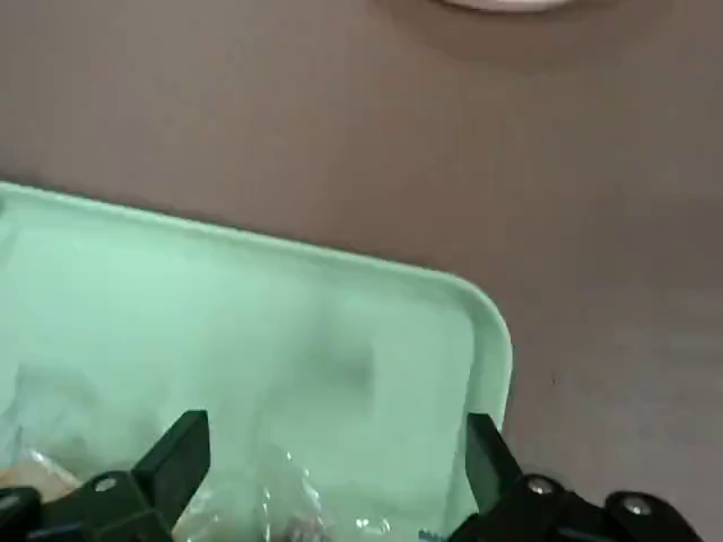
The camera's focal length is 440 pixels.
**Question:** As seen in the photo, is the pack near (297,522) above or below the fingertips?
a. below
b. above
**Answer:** a.

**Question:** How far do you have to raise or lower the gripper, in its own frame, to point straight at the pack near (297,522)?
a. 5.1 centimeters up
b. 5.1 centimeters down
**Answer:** b.

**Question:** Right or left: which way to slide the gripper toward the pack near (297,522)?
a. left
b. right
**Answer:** a.

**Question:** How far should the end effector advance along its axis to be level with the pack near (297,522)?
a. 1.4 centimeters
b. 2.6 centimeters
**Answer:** a.

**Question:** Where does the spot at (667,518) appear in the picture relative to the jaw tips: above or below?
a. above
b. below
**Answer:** b.

